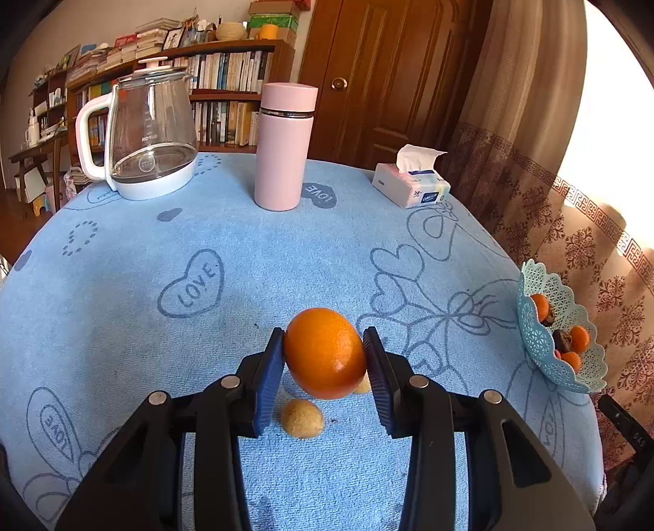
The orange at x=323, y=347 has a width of 0.034 m.
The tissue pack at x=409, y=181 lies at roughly 0.373 m from the camera.
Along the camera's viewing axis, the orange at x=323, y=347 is 0.099 m out.
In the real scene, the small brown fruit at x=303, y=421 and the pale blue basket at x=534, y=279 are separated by 0.364 m, point to point.
